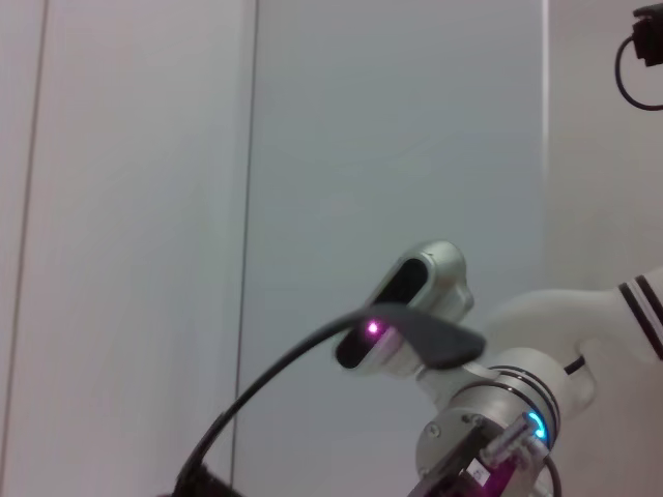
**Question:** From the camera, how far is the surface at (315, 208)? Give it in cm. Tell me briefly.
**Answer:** Looking through the camera, the surface at (315, 208) is about 85.8 cm away.

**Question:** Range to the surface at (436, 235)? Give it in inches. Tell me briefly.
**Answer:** The surface at (436, 235) has a depth from the camera of 31.5 in.

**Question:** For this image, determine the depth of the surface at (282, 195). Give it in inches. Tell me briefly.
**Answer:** The estimated depth of the surface at (282, 195) from the camera is 34.5 in.

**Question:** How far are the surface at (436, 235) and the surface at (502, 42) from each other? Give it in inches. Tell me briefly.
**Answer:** Straight-line distance, the surface at (436, 235) to the surface at (502, 42): 10.3 in.

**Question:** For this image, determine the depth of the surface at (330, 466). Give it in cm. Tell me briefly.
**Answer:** From the viewpoint of this photo, the surface at (330, 466) is 79.6 cm away.

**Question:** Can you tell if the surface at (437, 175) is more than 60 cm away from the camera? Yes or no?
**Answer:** Yes.

